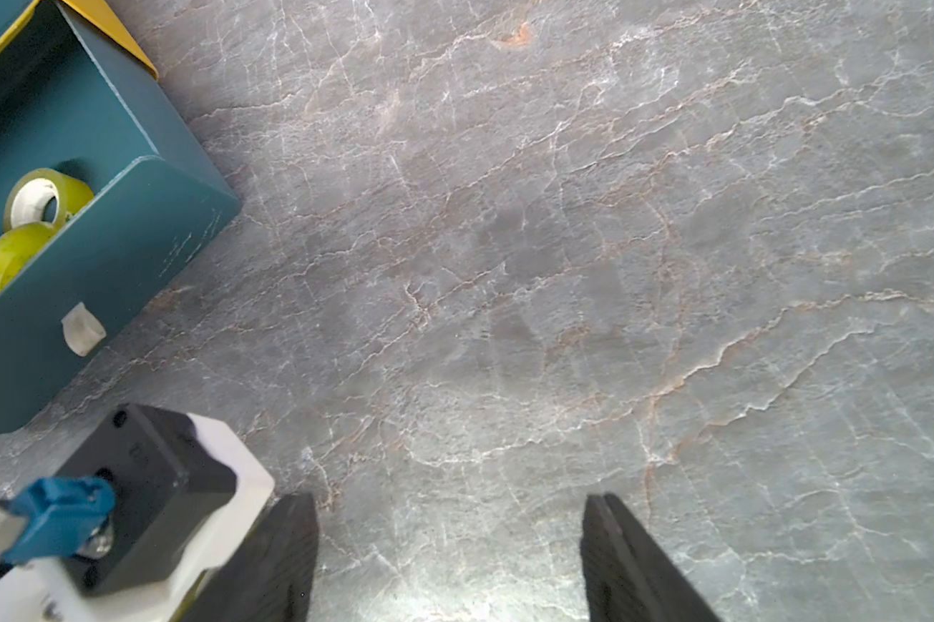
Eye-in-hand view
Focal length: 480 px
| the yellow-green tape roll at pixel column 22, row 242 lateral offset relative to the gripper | Left by 0.219m. |
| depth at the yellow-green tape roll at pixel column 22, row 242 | 0.248m. |
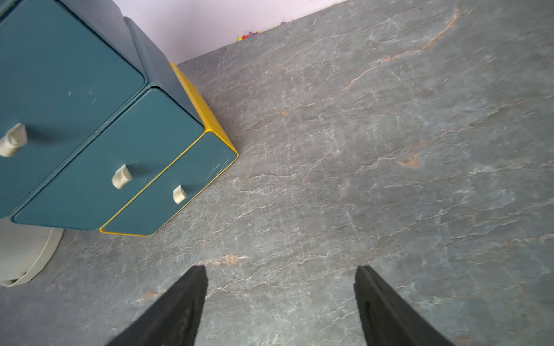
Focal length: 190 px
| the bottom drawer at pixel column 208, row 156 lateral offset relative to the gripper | Left by 0.096m. |
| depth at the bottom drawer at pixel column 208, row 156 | 0.264m. |
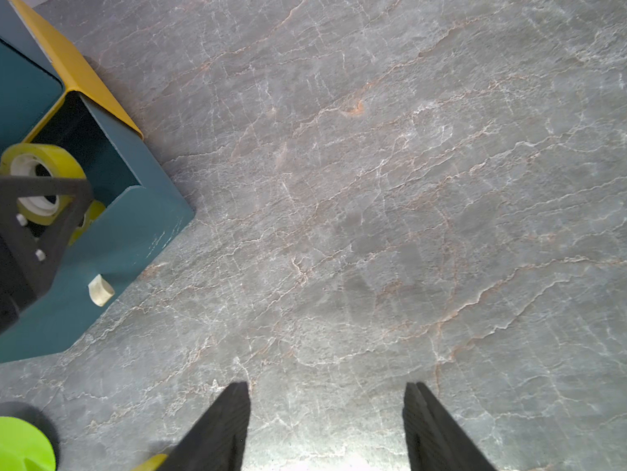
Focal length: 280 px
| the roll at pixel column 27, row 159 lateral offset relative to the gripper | Left by 0.179m. |
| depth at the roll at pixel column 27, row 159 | 0.167m. |
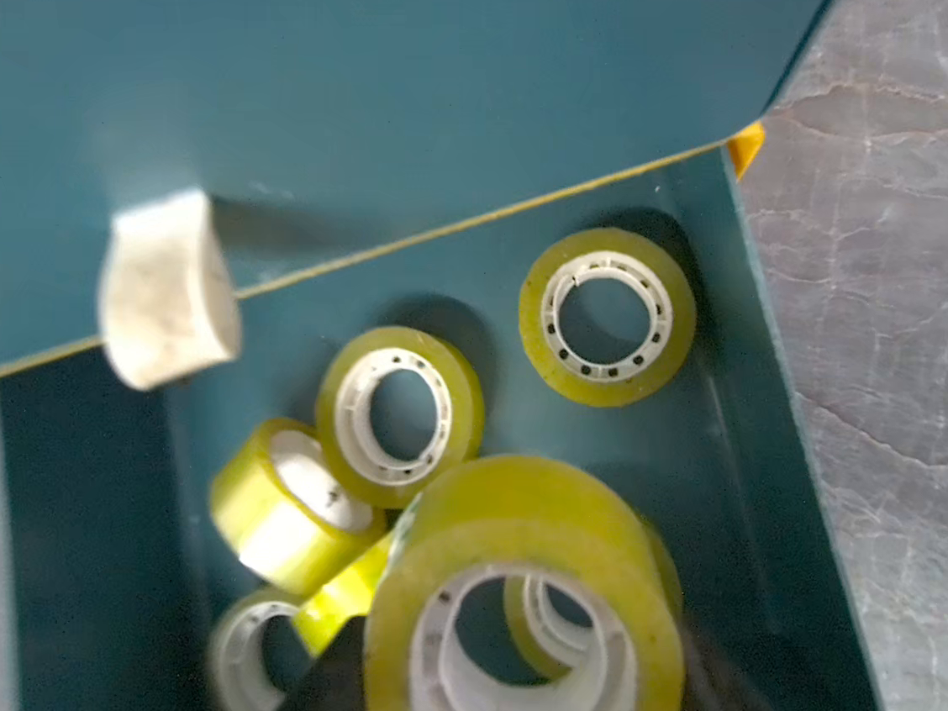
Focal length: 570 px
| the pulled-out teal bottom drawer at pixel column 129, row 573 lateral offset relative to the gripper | Left by 0.111m. |
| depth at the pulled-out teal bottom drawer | 0.161m. |
